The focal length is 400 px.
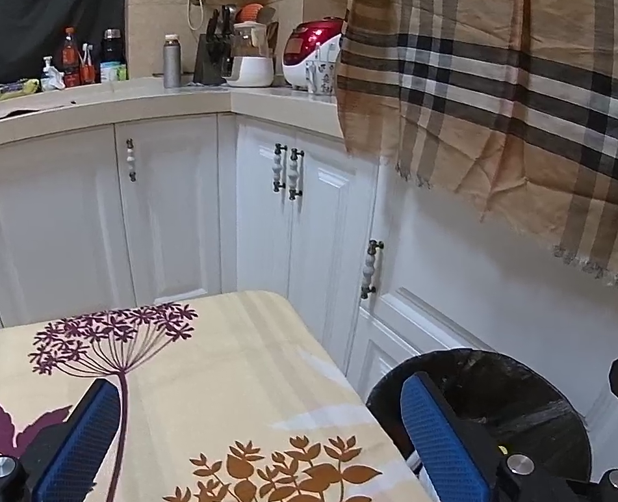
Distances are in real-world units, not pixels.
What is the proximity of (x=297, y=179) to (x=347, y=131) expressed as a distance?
1.037 ft

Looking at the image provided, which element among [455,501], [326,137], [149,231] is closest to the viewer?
[455,501]

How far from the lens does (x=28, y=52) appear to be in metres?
1.094

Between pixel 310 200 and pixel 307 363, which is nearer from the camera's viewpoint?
pixel 307 363

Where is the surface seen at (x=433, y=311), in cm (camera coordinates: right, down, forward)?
(20.8, 9.7, 63.3)

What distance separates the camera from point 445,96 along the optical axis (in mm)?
472

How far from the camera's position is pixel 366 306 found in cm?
78.1

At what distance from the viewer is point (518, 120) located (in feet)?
1.284

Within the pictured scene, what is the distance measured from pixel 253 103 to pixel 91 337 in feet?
2.546

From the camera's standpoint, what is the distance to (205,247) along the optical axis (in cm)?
122.1

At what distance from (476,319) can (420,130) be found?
0.939 ft

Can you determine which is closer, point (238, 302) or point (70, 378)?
point (70, 378)

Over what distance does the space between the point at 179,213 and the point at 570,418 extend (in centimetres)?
107.0

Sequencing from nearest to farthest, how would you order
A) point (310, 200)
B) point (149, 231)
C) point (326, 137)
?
point (326, 137) < point (310, 200) < point (149, 231)

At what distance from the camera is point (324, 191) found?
82.4cm

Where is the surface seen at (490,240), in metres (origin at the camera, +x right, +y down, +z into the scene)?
(0.256, -0.018, 0.519)

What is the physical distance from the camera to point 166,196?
1.078 metres

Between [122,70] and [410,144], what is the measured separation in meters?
1.292

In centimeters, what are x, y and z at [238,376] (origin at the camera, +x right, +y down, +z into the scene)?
(-5.7, 10.2, 31.0)

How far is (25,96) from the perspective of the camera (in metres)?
1.115

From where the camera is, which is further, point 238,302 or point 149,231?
point 149,231

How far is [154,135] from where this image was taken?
98.4 centimetres

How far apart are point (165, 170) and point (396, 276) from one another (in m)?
0.706
